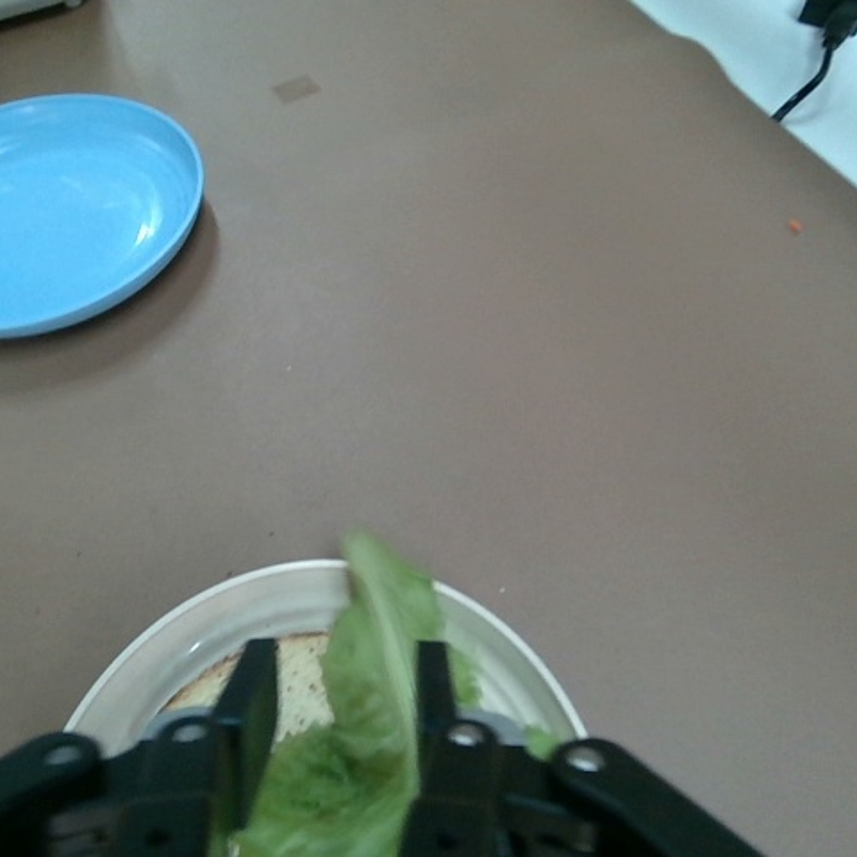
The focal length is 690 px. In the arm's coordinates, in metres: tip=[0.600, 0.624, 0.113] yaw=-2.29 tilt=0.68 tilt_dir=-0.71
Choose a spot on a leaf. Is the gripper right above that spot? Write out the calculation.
Leaf: at (375, 670)
Going straight down, the gripper lands at: (365, 739)
Error right in the image ≈ 0.003 m
Error up in the image ≈ 0.021 m
Image right, in the arm's axes = (cos(yaw), sin(yaw)) = (cos(-2.29), sin(-2.29)) = (-0.659, -0.752)
Image up, in the arm's axes = (-sin(yaw), cos(yaw)) = (0.752, -0.659)
Move = error right × image right + error up × image up = 0.003 × (-0.659, -0.752) + 0.021 × (0.752, -0.659) = (0.014, -0.016) m
Goal = tip + move = (0.600, 0.624) + (0.014, -0.016) = (0.614, 0.608) m
Distance to move = √(0.014² + (-0.016)²) = 0.021 m
Lined up (within 0.02 m)? 0.021 ≥ 0.02, so no
